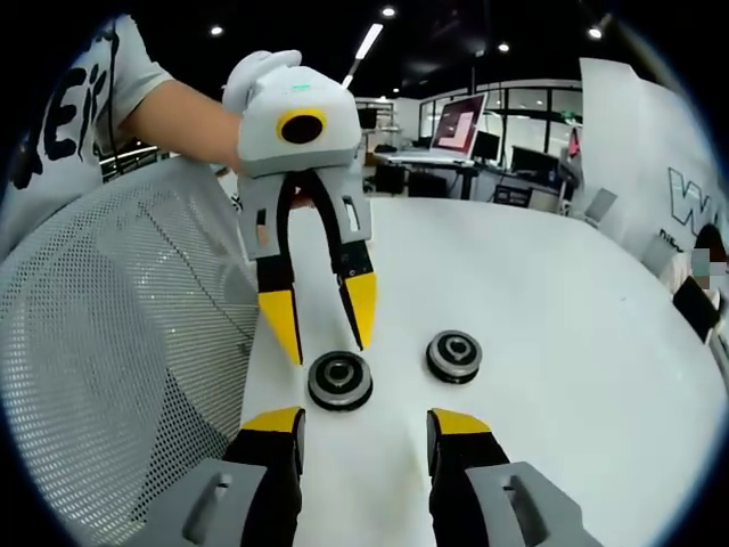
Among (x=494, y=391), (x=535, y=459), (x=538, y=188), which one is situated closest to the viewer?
(x=535, y=459)

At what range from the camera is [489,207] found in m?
0.529

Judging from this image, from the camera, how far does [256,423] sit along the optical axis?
8.5 cm

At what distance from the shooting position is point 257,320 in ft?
0.700

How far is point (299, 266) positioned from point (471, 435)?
0.858 ft

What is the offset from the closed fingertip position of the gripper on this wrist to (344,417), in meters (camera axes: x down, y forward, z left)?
(0.020, 0.018, 0.019)

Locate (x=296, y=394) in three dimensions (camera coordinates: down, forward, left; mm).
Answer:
(72, 156, 50)

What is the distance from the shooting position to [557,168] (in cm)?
122.8

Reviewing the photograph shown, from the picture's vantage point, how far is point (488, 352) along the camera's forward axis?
0.181 metres

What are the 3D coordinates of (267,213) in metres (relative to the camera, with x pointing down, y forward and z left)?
(-0.050, 0.138, 0.063)

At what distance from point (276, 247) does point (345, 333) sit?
0.096 meters

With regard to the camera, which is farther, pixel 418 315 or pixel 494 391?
pixel 418 315

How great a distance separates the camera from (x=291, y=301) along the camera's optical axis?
0.464ft

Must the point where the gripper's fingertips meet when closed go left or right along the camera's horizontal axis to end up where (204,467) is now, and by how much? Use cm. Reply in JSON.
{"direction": "left", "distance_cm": 5.3}

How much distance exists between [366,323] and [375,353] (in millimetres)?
43

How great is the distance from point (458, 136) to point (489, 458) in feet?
2.263

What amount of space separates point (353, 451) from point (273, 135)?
0.186m

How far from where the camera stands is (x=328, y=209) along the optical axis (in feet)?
0.509

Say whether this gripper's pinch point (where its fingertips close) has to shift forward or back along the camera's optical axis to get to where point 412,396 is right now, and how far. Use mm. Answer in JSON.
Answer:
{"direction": "forward", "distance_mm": 29}

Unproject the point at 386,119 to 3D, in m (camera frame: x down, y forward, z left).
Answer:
(-2.727, 3.084, -0.314)

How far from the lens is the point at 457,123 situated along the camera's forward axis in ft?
1.694

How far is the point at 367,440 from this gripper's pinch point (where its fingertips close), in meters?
0.030

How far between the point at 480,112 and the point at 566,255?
0.401 metres

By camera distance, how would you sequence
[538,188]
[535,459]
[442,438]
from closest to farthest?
[442,438] < [535,459] < [538,188]

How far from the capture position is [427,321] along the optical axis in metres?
0.213

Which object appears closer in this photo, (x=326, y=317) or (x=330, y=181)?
(x=330, y=181)
